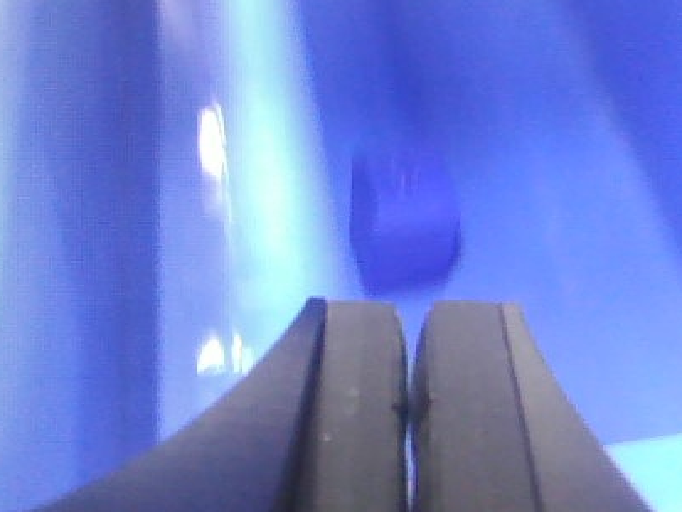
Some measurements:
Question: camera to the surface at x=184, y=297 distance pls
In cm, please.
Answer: Looks like 45.0 cm.

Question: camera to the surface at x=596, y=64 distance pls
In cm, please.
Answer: Looks like 53.2 cm.

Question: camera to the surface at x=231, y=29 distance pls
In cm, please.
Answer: Looks like 57.1 cm.

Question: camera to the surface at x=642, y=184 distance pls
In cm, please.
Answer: Looks like 48.8 cm.

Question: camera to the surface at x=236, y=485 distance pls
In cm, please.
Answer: Looks like 7.5 cm.

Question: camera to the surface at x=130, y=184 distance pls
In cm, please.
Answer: Looks like 48.0 cm.

